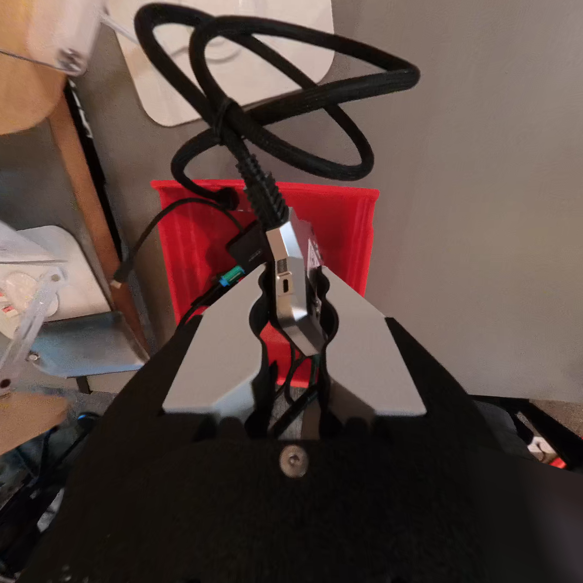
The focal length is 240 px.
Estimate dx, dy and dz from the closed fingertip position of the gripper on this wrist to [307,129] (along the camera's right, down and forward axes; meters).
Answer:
(0.018, -0.174, 0.134)

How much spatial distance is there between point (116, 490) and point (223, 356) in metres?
0.04

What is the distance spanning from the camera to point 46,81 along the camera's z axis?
15.7 centimetres

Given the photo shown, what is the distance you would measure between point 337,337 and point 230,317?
0.04 meters

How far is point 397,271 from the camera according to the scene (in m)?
0.34

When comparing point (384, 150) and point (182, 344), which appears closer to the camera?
point (182, 344)

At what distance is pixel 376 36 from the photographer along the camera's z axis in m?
0.24

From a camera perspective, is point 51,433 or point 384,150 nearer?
point 384,150

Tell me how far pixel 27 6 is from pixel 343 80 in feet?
0.57

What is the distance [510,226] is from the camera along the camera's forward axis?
0.30 m

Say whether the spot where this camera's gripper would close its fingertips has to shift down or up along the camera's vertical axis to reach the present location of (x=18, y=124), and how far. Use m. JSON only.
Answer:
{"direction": "up", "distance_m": 0.097}

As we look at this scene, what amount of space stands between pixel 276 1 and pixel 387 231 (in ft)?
0.86

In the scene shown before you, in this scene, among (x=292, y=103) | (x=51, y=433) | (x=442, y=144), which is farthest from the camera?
(x=51, y=433)

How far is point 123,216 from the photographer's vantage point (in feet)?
1.17

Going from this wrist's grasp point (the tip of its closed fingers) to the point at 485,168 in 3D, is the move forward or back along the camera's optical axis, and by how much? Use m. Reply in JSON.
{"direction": "forward", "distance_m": 0.129}

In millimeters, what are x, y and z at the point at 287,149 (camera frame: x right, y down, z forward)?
(-2, -59, 102)

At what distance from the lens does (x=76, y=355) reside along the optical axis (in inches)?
15.37

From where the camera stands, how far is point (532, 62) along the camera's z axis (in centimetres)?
24.0

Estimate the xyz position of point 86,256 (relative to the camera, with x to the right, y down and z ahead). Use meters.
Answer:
(-0.279, -0.048, 0.334)

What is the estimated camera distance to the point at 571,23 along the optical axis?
0.23 m

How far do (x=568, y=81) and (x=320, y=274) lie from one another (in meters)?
0.35

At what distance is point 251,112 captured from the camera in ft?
0.36

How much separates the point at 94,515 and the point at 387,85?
0.16 metres

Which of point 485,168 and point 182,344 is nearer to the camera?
point 182,344

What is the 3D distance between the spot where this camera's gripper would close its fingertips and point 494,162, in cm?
29.4

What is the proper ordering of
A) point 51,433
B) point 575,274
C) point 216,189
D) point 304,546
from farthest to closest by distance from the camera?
point 51,433 → point 575,274 → point 216,189 → point 304,546

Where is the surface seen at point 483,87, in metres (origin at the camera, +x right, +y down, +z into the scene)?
(0.198, -0.210, 0.252)
